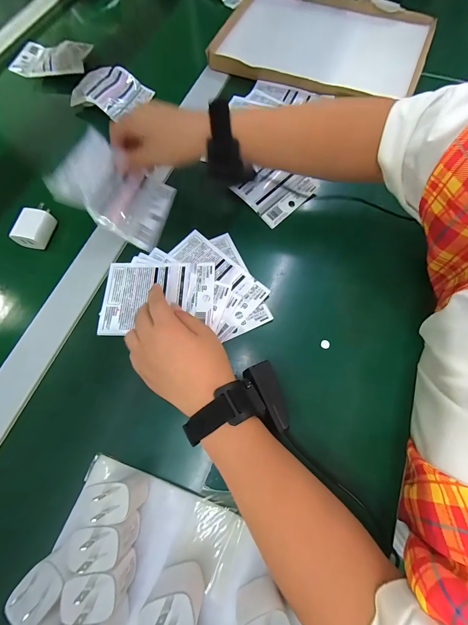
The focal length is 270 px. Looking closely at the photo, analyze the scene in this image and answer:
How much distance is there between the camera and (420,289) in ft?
1.143

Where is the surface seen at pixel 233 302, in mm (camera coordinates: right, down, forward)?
(0, -12, 337)

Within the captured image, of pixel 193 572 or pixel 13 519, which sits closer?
pixel 193 572

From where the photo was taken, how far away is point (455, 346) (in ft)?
0.699

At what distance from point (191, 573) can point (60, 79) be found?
30.21 inches

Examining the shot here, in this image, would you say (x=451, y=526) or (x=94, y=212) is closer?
(x=451, y=526)

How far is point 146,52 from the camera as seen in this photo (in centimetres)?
89.8

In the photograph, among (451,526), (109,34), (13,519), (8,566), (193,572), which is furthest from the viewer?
(109,34)

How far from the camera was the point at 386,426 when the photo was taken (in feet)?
1.016

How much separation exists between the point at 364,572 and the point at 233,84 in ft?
2.203

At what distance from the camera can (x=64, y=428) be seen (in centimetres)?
57.2

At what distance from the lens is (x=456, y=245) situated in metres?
0.268

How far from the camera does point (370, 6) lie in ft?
1.650

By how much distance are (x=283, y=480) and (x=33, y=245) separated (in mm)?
424

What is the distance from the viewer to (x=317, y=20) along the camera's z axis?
54.3 cm

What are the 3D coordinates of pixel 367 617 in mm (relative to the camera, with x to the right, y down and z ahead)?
(88, 202, 179)

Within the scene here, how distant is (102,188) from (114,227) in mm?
45

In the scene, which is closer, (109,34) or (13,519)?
(13,519)

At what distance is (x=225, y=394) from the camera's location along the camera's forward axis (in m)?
0.235

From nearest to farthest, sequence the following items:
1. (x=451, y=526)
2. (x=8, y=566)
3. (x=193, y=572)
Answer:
(x=451, y=526)
(x=193, y=572)
(x=8, y=566)

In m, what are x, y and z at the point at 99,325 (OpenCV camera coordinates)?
(-0.164, 0.016, 0.329)

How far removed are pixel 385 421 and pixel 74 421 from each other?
60.6 centimetres

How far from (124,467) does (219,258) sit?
262 mm
